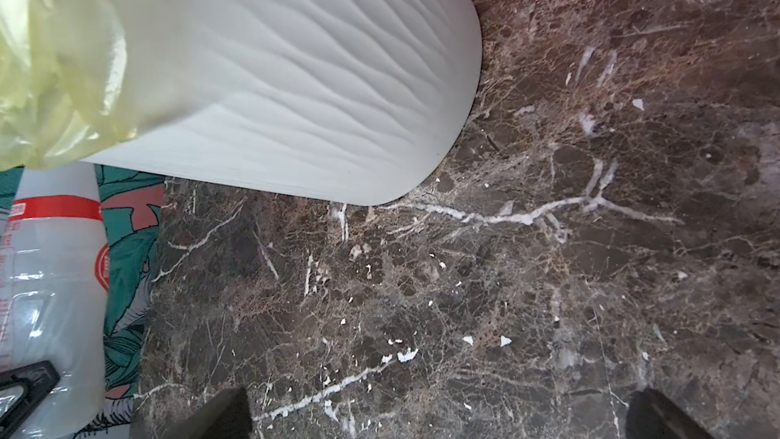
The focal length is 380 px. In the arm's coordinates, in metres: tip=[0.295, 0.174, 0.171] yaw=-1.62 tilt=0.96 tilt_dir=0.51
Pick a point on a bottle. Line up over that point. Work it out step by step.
Bottle: pixel (50, 283)
Going straight down, the gripper lands at: (608, 358)
Gap right in the picture ≈ -0.289 m
Gap up in the picture ≈ 0.039 m
Picture right, in the arm's axes = (cos(yaw), sin(yaw)) = (cos(-1.62), sin(-1.62)) = (-0.049, -0.999)
Picture up, in the arm's axes = (-sin(yaw), cos(yaw)) = (0.999, -0.049)
Move = gap right * picture right + gap up * picture up = -0.289 * (-0.049, -0.999) + 0.039 * (0.999, -0.049) = (0.053, 0.287) m
New position = tip + move = (0.295, 0.174) + (0.053, 0.287) = (0.348, 0.461) m
Length of the move = sqrt(0.053^2 + 0.287^2) = 0.292 m
Lined up before moving (within 0.02 m)? 0.292 >= 0.02, so no
